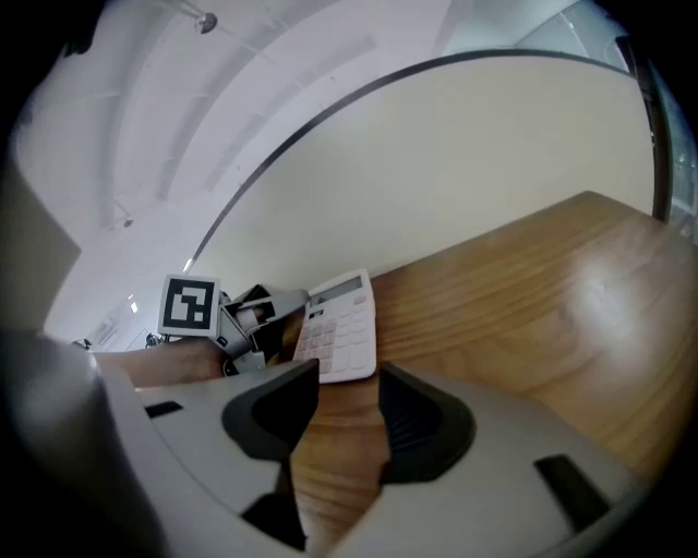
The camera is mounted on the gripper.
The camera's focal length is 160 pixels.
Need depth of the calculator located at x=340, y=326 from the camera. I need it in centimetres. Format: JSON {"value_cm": 20.4}
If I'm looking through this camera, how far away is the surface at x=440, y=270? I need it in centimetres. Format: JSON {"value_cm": 21.9}
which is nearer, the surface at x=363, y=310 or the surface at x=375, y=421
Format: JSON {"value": "surface at x=375, y=421"}
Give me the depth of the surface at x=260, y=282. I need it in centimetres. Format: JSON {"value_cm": 35.7}
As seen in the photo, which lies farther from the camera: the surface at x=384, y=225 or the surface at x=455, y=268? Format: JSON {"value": "surface at x=384, y=225"}
